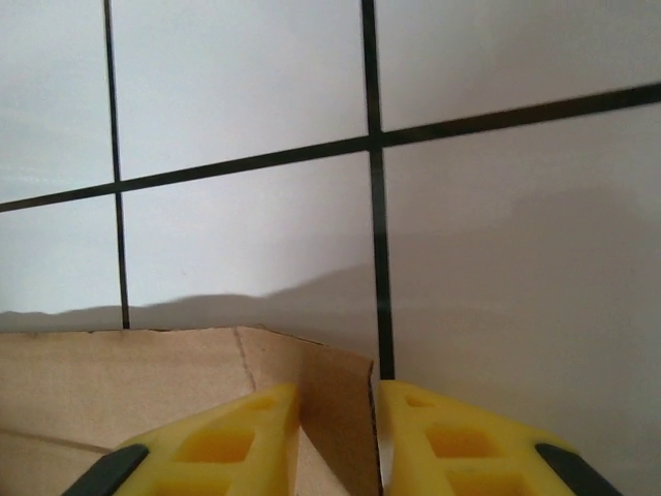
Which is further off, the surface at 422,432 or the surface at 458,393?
The surface at 458,393.
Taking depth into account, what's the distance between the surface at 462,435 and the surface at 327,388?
Roughly 1.7 in.
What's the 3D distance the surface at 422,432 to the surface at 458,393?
Roughly 1.3 in.
